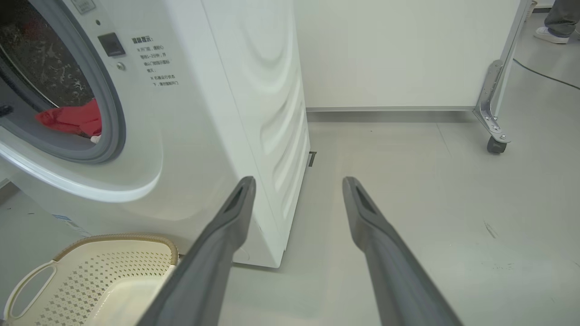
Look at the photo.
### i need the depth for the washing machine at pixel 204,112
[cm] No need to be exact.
24 cm

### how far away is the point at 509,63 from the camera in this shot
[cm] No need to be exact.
63 cm

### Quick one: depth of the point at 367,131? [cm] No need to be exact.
86 cm

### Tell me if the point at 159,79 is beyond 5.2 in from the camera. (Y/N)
Y

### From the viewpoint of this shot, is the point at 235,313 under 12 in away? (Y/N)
N

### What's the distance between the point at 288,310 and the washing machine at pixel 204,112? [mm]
396 mm

